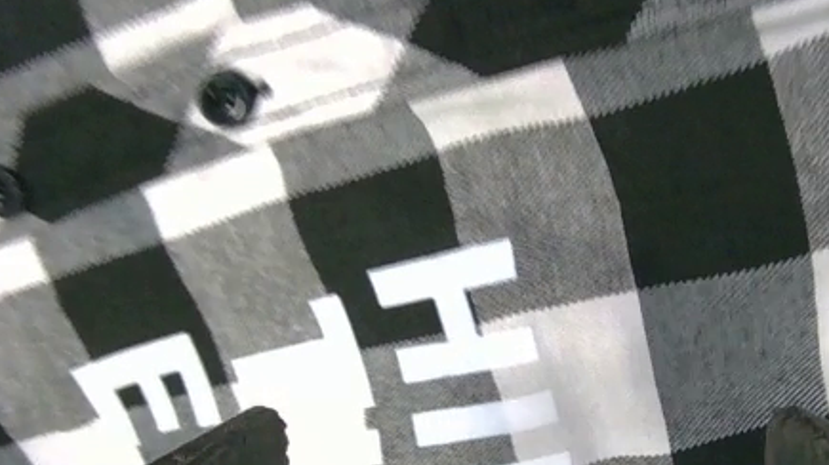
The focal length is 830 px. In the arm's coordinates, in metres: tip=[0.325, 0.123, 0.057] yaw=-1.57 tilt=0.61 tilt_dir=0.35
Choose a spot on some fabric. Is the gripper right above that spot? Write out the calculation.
Fabric: pixel (717, 145)
Where the gripper would land: (564, 359)
Error right in the image ≈ 0.030 m
Error up in the image ≈ 0.046 m
Image right, in the arm's axes = (cos(yaw), sin(yaw)) = (cos(-1.57), sin(-1.57)) = (0.001, -1.000)
Image up, in the arm's axes = (-sin(yaw), cos(yaw)) = (1.000, 0.001)
Move = error right × image right + error up × image up = 0.030 × (0.001, -1.000) + 0.046 × (1.000, 0.001) = (0.046, -0.030) m
Goal = tip + move = (0.325, 0.123) + (0.046, -0.030) = (0.371, 0.093) m
Distance to move = √(0.046² + (-0.030)²) = 0.055 m
Lined up (within 0.02 m)? 0.055 ≥ 0.02, so no
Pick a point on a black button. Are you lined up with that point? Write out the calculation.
Black button: pixel (229, 96)
Where the gripper would land: (564, 359)
Error right in the image ≈ -0.075 m
Error up in the image ≈ 0.055 m
Image right, in the arm's axes = (cos(yaw), sin(yaw)) = (cos(-1.57), sin(-1.57)) = (0.001, -1.000)
Image up, in the arm's axes = (-sin(yaw), cos(yaw)) = (1.000, 0.001)
Move = error right × image right + error up × image up = -0.075 × (0.001, -1.000) + 0.055 × (1.000, 0.001) = (0.055, 0.075) m
Goal = tip + move = (0.325, 0.123) + (0.055, 0.075) = (0.380, 0.198) m
Distance to move = √(0.055² + 0.075²) = 0.093 m
Lined up (within 0.02 m)? 0.093 ≥ 0.02, so no
